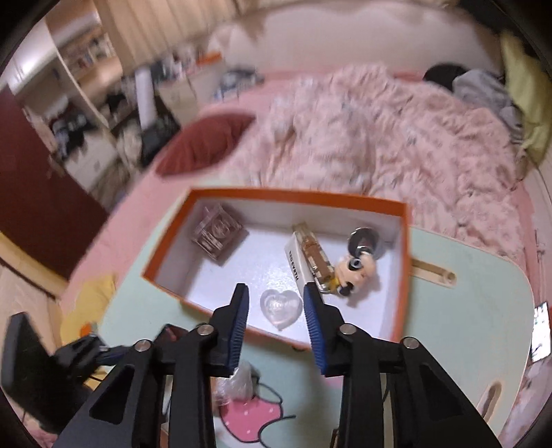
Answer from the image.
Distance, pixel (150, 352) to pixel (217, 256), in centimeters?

18.6cm.

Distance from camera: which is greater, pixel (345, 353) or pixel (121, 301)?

Pixel (121, 301).

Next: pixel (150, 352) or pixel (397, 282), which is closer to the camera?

Pixel (150, 352).

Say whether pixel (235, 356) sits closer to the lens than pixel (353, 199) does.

Yes.

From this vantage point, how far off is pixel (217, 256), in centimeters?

24.4cm.

